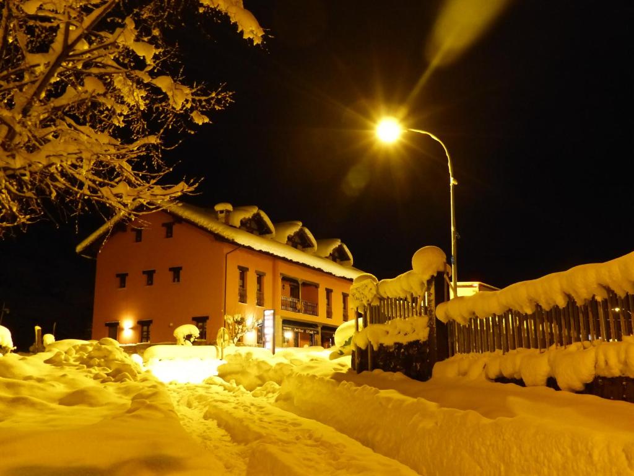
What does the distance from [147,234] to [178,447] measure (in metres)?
30.5

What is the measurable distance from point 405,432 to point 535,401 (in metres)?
1.66

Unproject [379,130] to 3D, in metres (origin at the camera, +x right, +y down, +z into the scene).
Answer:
(1.65, -2.83, 14.77)

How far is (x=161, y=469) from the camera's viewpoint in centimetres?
517

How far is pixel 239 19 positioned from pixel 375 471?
611 cm

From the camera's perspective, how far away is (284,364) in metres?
15.4

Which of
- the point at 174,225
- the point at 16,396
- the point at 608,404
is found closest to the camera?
the point at 608,404

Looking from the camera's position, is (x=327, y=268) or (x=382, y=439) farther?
(x=327, y=268)

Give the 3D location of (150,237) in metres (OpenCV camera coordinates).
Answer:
(-10.31, -0.06, 34.81)

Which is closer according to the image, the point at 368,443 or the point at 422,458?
the point at 422,458

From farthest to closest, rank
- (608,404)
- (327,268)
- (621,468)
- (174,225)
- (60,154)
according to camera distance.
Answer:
(327,268)
(174,225)
(60,154)
(608,404)
(621,468)

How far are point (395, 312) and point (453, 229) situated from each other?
11.0 ft

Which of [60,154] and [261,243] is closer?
[60,154]

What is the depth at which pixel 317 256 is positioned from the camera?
138 ft

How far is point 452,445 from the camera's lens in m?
6.21

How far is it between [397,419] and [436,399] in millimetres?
968

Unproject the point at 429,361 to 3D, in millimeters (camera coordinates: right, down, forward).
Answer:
(2070, 2264, 10336)

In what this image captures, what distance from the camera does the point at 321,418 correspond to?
33.3ft

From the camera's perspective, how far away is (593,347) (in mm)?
6777

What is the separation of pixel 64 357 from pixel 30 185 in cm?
1005

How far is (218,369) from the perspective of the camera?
17.9m

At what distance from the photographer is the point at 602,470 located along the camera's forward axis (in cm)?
445

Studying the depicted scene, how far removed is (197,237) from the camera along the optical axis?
33.0m
